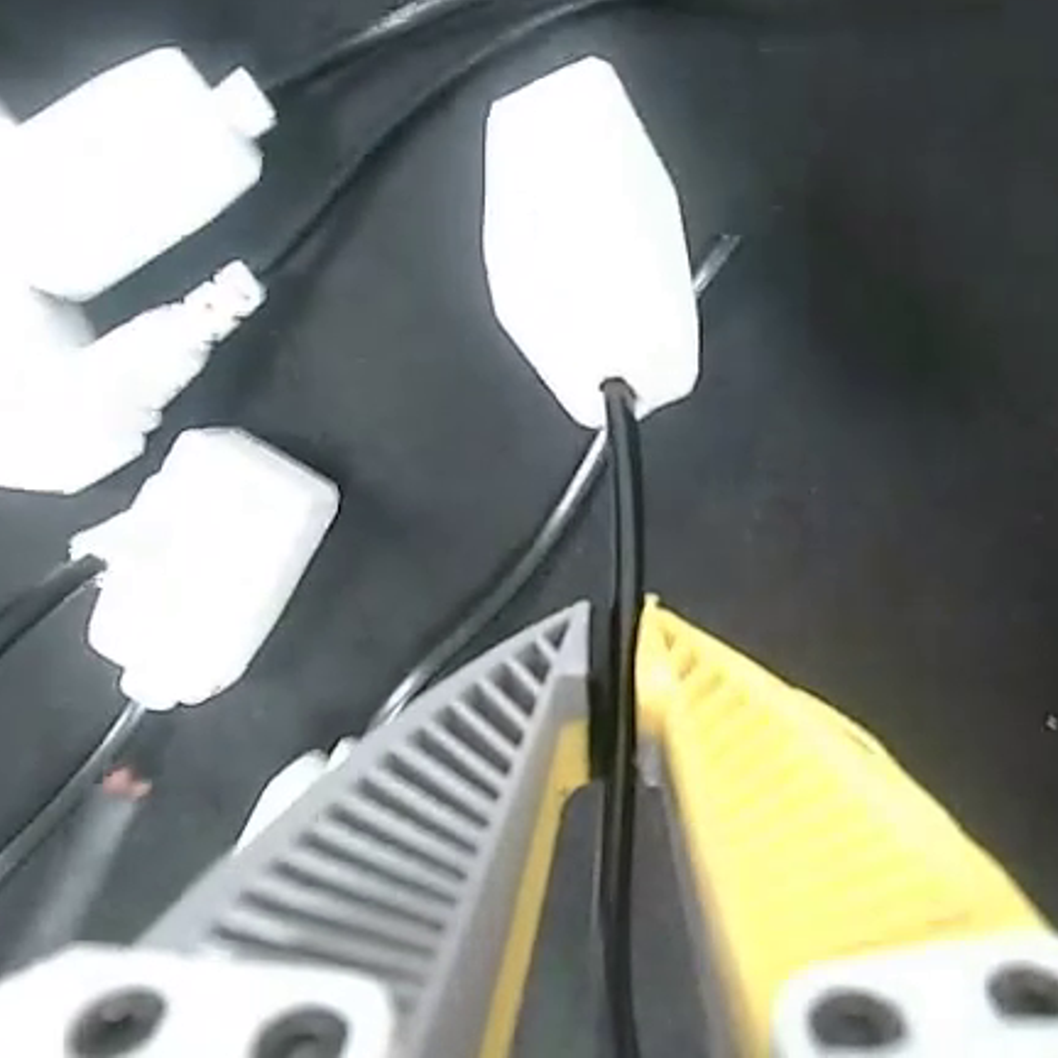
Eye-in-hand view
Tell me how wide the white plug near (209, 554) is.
3.7 centimeters
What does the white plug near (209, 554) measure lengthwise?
5.2 centimeters
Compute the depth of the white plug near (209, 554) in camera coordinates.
20.9 centimeters
